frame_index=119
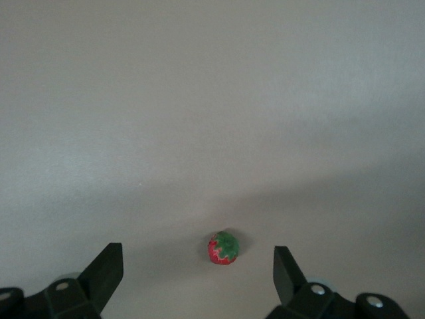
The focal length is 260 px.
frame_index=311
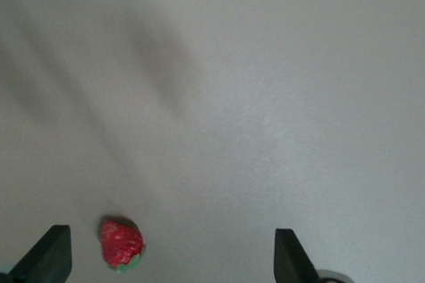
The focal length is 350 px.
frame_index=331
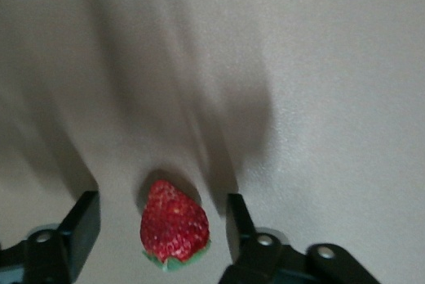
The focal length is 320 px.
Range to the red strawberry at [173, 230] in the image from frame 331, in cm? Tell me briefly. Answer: About 13.2 centimetres from the camera.
